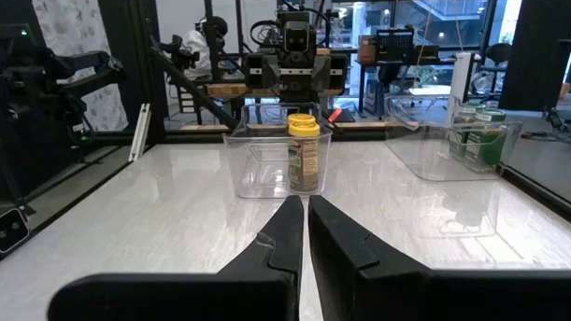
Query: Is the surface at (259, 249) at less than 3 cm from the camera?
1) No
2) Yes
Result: 1
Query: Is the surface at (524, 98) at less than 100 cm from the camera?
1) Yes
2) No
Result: 2
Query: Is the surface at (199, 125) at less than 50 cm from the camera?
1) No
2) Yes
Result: 1
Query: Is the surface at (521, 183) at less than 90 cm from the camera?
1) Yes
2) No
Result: 1
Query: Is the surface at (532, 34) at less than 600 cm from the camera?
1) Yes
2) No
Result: 1
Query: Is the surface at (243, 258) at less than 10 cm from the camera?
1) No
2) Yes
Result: 2
